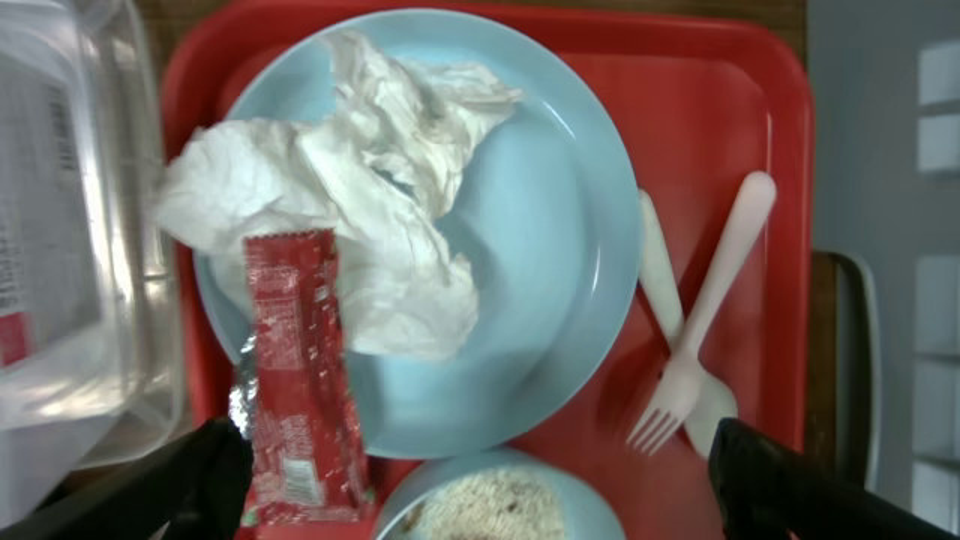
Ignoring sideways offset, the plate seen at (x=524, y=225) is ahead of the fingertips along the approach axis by 14.2 cm.
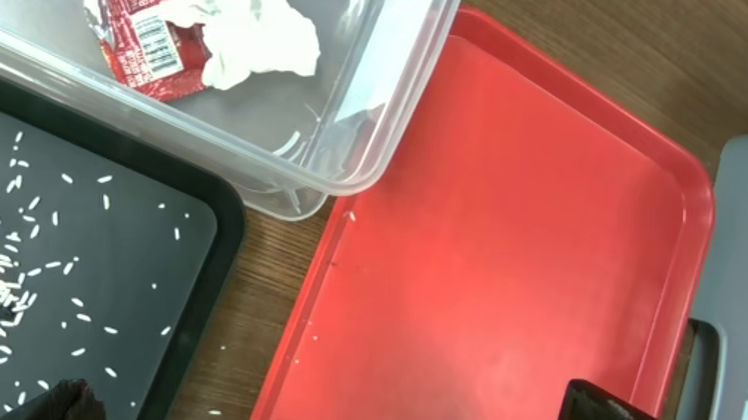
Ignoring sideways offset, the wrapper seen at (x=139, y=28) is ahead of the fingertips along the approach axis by 18.8 cm.
